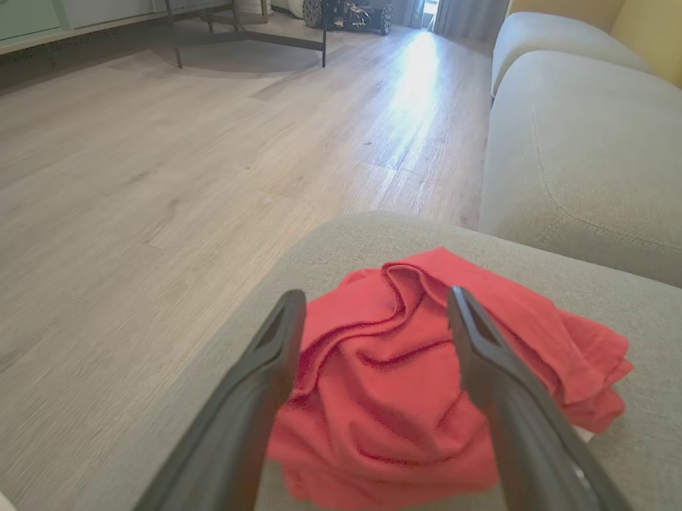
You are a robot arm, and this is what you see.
Q: From the camera's point of view, is the spot at (497, 252) or the spot at (292, 133) farther away?
A: spot at (292, 133)
Q: Is the spot at (508, 463) or is the spot at (128, 80) the farther one from the camera?
A: spot at (128, 80)
Q: Which lies at a shorter distance from the camera: the spot at (303, 430) or the spot at (470, 495)?
A: spot at (303, 430)
